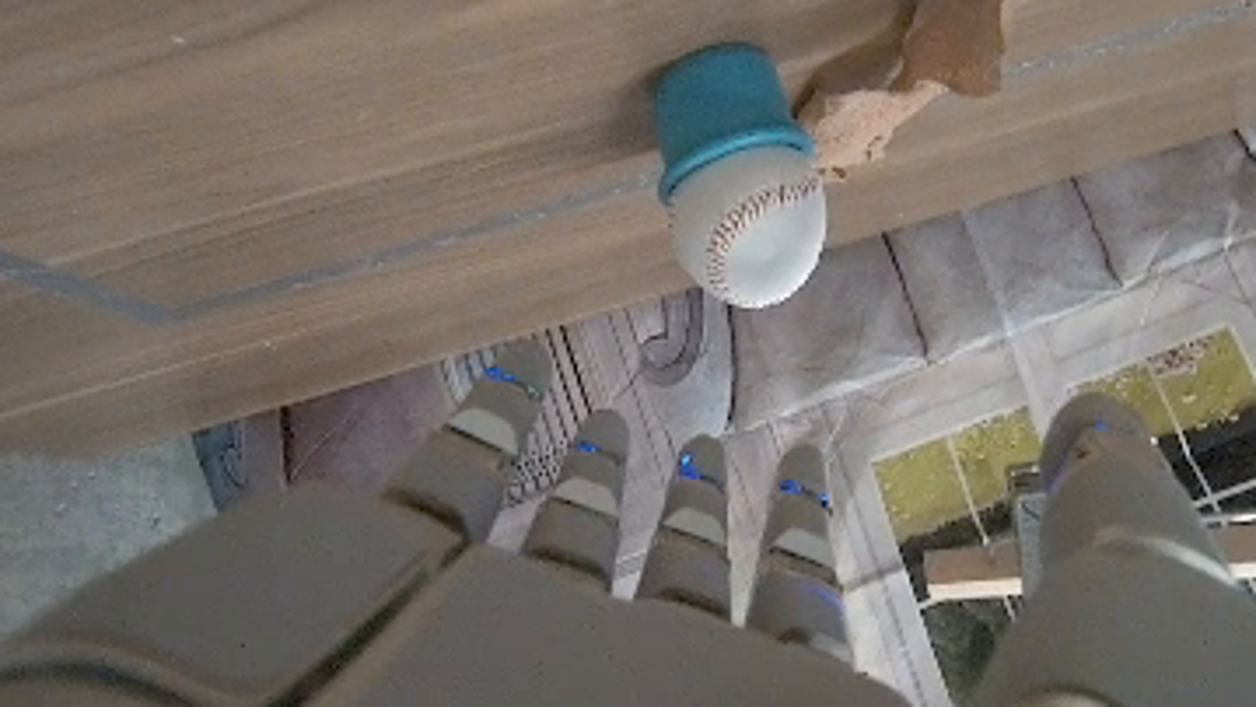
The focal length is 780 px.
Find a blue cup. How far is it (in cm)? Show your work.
Location: (718, 99)
Endpoints: (657, 134), (780, 93)
Size in the image = √((780 - 657)² + (134 - 93)²) = 130 px
True size ≈ 5.6 cm
Distance = focal length × true size / size in the image = 780 × 5.6 / 130 = 33.6 cm
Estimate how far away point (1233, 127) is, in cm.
73.9
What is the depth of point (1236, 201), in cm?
73.4
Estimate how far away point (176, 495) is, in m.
0.717
